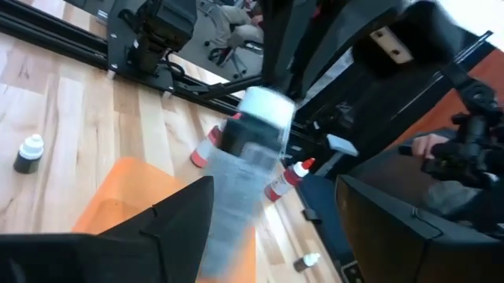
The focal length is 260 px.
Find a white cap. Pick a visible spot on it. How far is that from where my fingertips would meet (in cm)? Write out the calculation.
Where the fingertips would meet: pixel (277, 188), depth ≈ 11.0 cm
White cap: pixel (264, 103), depth ≈ 12.5 cm
Ahead = object depth − fingertip depth = 12.5 − 11.0 = 1.5 cm
Right of the fingertips ≈ -0.5 cm
Down from the fingertips ≈ -3.9 cm
Straight-line distance = √(ahead² + right² + down²) = √(1.5² + (-0.5)² + (-3.9)²) = 4.2 cm
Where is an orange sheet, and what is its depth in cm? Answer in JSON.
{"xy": [137, 185], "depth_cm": 30.4}
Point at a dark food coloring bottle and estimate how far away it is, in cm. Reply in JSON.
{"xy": [30, 152], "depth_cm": 24.9}
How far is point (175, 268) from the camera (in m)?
0.068
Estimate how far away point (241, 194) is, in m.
0.122
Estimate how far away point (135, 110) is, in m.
0.441
